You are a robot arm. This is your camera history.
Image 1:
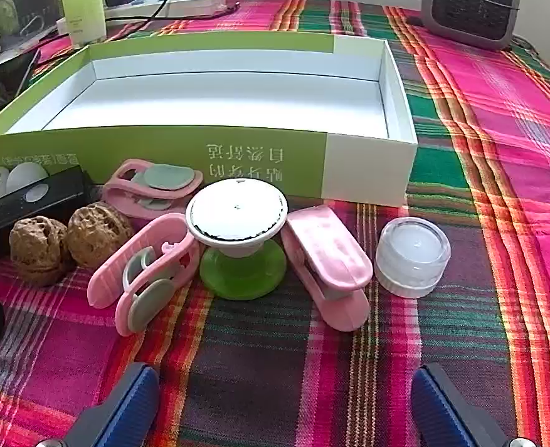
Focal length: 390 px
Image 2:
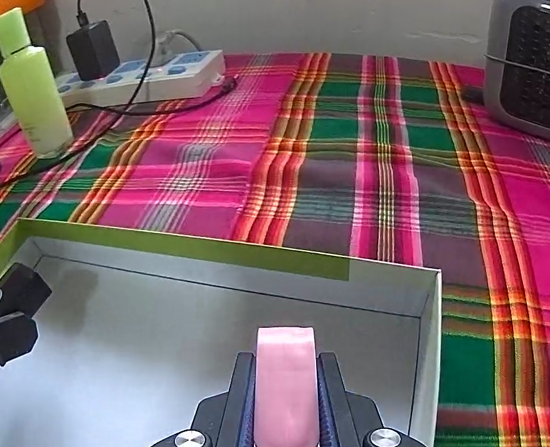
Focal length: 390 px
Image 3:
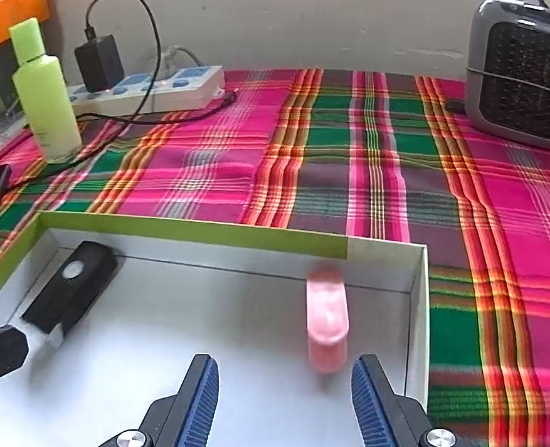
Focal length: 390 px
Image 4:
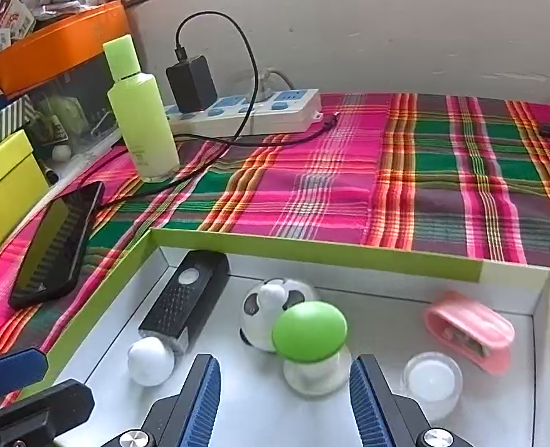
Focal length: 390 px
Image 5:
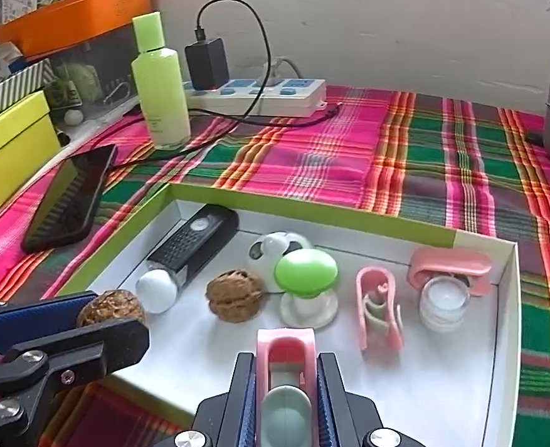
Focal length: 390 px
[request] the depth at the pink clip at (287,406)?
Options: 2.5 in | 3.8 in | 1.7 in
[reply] 3.8 in
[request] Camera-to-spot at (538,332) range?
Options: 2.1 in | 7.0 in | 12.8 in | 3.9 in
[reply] 7.0 in
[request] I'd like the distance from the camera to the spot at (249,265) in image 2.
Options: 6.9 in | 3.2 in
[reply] 6.9 in
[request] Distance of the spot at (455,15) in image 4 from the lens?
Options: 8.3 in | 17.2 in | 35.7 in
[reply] 17.2 in
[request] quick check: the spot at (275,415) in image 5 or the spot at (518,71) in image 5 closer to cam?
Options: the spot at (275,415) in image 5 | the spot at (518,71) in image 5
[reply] the spot at (275,415) in image 5
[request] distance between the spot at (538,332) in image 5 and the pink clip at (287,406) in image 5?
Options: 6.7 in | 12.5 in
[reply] 6.7 in
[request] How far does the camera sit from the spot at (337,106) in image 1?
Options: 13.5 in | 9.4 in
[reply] 9.4 in
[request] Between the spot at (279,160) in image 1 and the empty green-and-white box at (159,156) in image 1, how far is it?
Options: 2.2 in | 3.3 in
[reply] 2.2 in
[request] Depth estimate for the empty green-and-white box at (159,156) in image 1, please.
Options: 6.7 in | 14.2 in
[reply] 6.7 in
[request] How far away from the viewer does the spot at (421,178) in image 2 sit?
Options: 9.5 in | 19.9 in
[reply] 9.5 in
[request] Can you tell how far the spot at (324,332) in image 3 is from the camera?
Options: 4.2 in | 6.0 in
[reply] 6.0 in
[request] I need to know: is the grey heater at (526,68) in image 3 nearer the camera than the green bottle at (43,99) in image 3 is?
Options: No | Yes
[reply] Yes
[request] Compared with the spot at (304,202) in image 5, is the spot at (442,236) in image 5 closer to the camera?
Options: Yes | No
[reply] Yes
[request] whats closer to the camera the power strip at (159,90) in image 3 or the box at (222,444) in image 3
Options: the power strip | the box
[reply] the box
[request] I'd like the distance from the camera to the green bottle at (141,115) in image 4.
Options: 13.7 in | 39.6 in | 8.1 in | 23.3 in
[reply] 13.7 in
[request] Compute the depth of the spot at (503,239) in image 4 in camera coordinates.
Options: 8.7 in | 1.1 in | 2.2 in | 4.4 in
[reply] 8.7 in
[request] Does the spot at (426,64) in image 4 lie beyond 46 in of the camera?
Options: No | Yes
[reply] No
